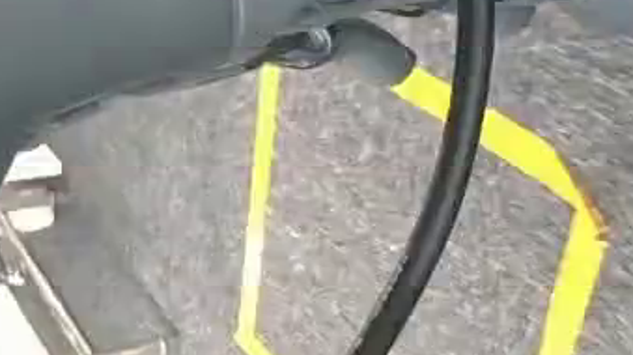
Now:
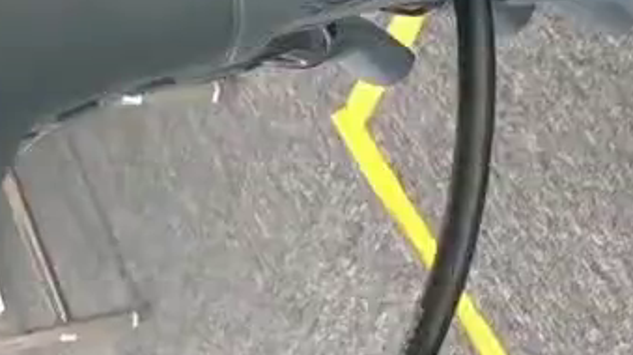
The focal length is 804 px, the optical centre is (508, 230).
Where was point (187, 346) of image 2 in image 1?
[132, 165]
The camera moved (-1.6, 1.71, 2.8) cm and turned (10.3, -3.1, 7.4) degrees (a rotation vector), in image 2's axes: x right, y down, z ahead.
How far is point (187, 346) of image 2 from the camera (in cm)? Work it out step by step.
Same point in image 1: (132, 165)
Lens distortion: small
Corrected for the turn = (132, 165) rotated by (-10.3, 3.1, -7.4) degrees = (186, 355)
Disparity in y = 355 − 346 = 9 px, too small to triangulate
Depth by eye ≈ 135.1 cm
